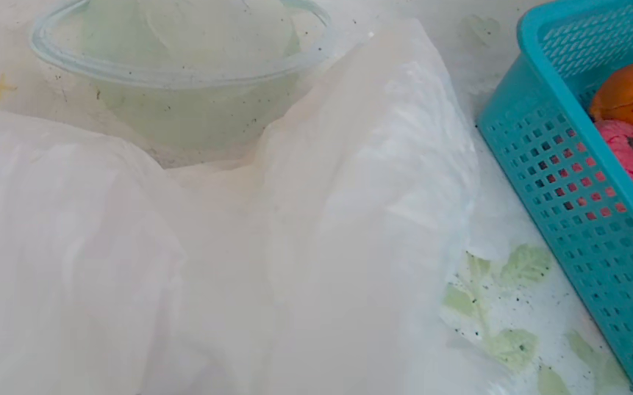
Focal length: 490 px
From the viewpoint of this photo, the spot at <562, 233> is 46 cm away.
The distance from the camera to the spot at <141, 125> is 38 cm.
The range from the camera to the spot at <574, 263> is 46 cm.
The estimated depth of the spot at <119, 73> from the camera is 38 cm.
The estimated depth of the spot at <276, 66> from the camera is 44 cm.
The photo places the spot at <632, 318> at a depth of 44 cm.
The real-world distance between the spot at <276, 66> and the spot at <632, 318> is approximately 30 cm.
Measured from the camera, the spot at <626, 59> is 58 cm away.
